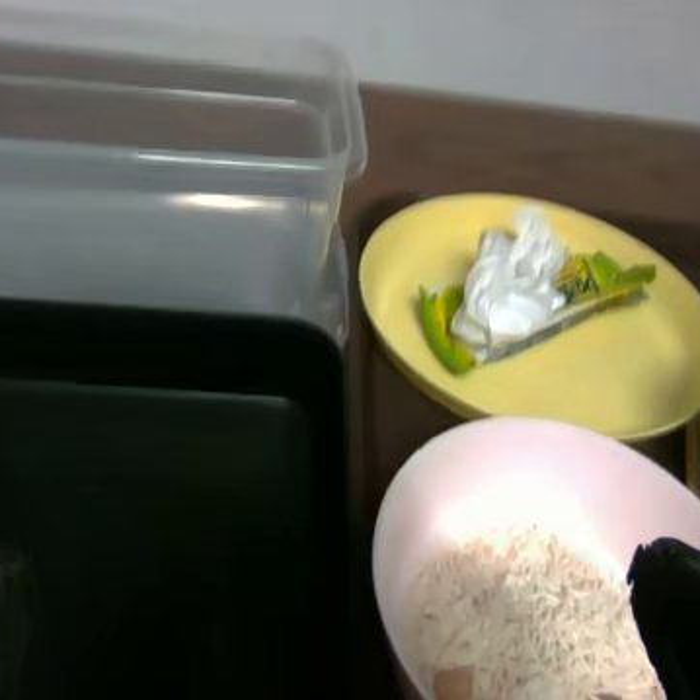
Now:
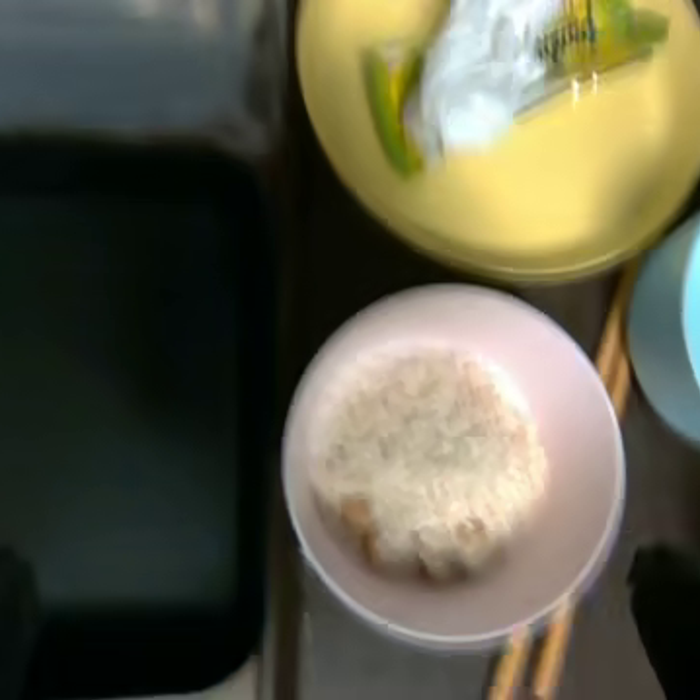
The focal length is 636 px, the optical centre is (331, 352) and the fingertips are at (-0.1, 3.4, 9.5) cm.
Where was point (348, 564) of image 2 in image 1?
out of view
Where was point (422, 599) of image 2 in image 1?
out of view
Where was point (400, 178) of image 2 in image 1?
[454, 377]
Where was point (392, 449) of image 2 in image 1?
[490, 606]
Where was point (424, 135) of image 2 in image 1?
[472, 334]
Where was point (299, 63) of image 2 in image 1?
[361, 286]
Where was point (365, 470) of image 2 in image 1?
[461, 636]
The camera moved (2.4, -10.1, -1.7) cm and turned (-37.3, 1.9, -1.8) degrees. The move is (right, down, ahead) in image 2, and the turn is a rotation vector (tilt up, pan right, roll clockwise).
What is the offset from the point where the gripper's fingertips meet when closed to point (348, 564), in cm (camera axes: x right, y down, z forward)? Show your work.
Match in image 1: out of view, so can't triangulate
Depth ≈ 24.1 cm
Right of the camera = (x − centre x) × depth ÷ focal length = (348 − 331) × 24.1 ÷ 636 = 0.6 cm
Down from the camera = (y − centre y) × depth ÷ focal length = (564 − 352) × 24.1 ÷ 636 = 8.0 cm
From the fingertips = (right, down, depth) − fingertips = (0.6, 8.0, 24.1) − (-0.1, 3.4, 9.5) = (0.7, 4.6, 14.6) cm
Would the fingertips close on that exact spot? no
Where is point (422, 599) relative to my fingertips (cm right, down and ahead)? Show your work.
Match in image 1: out of view, so can't triangulate
Depth ≈ 24.2 cm
Right of the camera = (x − centre x) × depth ÷ focal length = (422 − 331) × 24.2 ÷ 636 = 3.5 cm
Down from the camera = (y − centre y) × depth ÷ focal length = (599 − 352) × 24.2 ÷ 636 = 9.4 cm
From the fingertips = (right, down, depth) − fingertips = (3.5, 9.4, 24.2) − (-0.1, 3.4, 9.5) = (3.6, 6.0, 14.7) cm
Would the fingertips close on that exact spot? no
